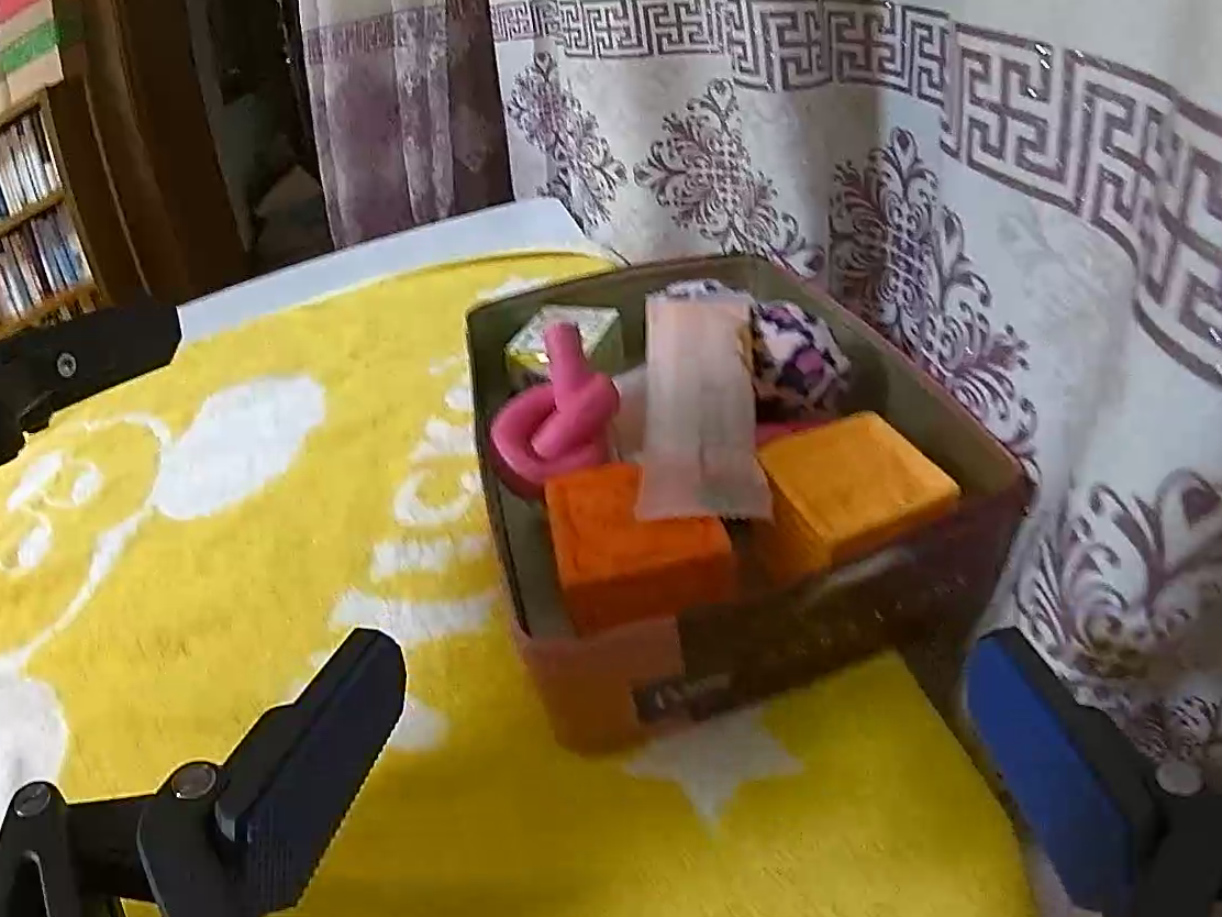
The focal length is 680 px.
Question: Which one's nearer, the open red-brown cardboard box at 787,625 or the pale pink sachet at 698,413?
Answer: The open red-brown cardboard box

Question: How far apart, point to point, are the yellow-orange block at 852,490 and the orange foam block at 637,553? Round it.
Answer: Around 3 in

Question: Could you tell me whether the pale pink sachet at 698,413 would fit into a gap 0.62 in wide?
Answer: No

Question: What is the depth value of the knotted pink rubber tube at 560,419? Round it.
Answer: Around 10 in

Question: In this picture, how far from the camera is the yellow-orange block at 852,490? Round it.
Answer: Around 9 in

